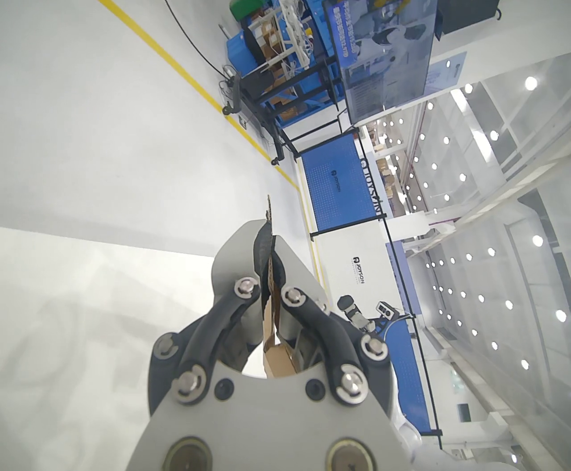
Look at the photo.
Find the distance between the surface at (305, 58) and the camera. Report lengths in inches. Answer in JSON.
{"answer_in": 84.5}
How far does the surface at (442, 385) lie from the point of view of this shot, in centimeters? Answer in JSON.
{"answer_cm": 469.1}
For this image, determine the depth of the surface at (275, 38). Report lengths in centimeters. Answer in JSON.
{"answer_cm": 266.4}
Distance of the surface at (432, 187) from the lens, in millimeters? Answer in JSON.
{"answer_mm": 5331}
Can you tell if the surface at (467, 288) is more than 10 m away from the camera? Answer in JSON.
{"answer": false}
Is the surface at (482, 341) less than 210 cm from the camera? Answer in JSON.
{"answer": false}
